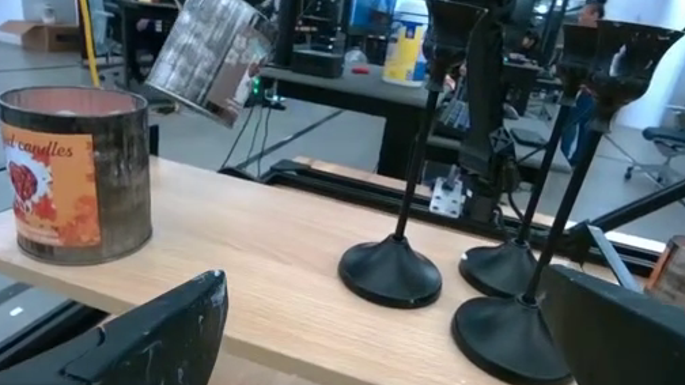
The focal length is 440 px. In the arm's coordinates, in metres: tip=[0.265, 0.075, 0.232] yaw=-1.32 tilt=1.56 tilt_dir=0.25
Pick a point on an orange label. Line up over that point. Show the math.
Orange label: at (50, 158)
Going straight down, the gripper lands: below the picture
Gap right in the picture ≈ -0.157 m
Gap up in the picture ≈ 0.122 m
Picture right, in the arm's axes = (cos(yaw), sin(yaw)) = (cos(-1.32), sin(-1.32)) = (0.248, -0.969)
Picture up, in the arm's axes = (-sin(yaw), cos(yaw)) = (0.969, 0.248)
Move = gap right * picture right + gap up * picture up = -0.157 * (0.248, -0.969) + 0.122 * (0.969, 0.248) = (0.079, 0.182) m
Goal = tip + move = (0.265, 0.075) + (0.079, 0.182) = (0.344, 0.257) m
Length of the move = sqrt(0.079^2 + 0.182^2) = 0.198 m
Lined up before moving (within 0.02 m)? 0.198 >= 0.02, so no
